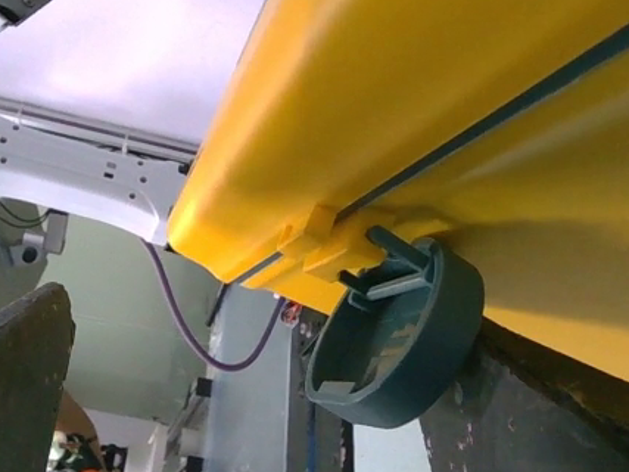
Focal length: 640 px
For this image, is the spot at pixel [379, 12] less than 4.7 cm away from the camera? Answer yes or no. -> No.
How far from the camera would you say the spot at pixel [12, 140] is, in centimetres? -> It's roughly 50.2 cm from the lens.
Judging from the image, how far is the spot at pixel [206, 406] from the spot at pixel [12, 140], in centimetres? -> I'd say 60.2 cm.
